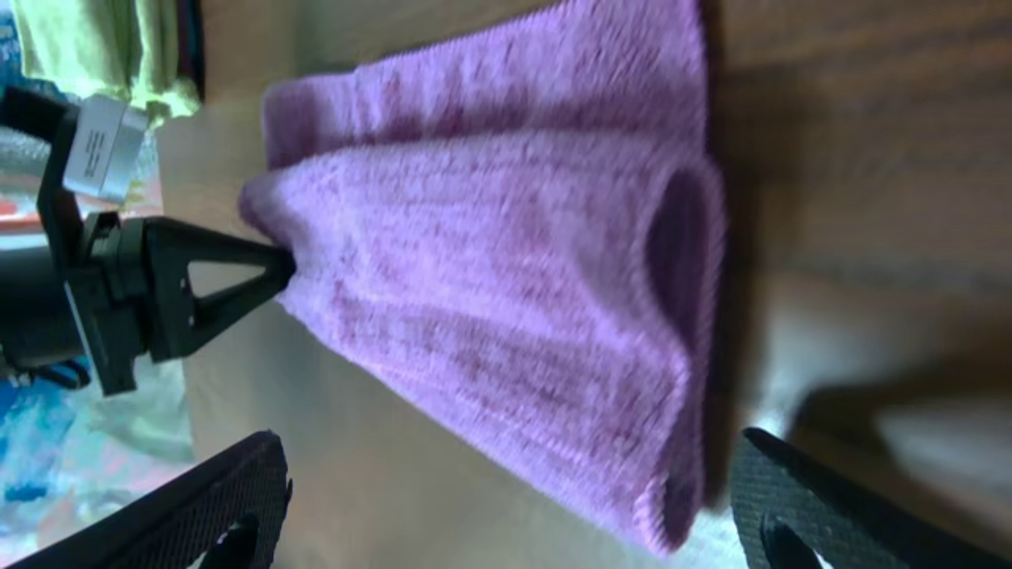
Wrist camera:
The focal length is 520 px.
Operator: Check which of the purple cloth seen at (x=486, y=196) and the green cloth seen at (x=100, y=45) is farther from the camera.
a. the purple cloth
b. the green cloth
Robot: b
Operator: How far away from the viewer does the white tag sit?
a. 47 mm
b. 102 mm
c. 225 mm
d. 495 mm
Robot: c
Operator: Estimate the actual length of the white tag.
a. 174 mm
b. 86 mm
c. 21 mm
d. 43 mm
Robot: d
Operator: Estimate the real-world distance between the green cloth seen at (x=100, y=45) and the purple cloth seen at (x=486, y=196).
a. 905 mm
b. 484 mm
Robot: b
